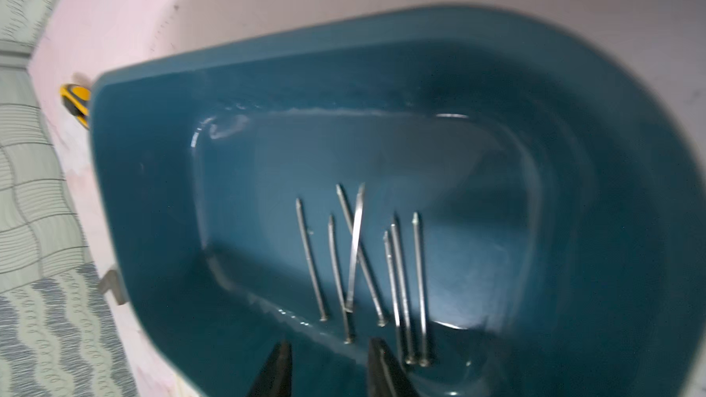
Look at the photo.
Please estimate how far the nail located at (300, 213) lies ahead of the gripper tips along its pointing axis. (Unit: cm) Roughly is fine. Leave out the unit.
8

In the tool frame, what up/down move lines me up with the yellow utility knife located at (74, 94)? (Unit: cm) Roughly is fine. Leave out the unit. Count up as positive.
6

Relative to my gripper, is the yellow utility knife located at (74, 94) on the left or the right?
left

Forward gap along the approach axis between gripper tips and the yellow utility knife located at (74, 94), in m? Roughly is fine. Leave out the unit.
0.24

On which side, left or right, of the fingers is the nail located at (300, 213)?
left

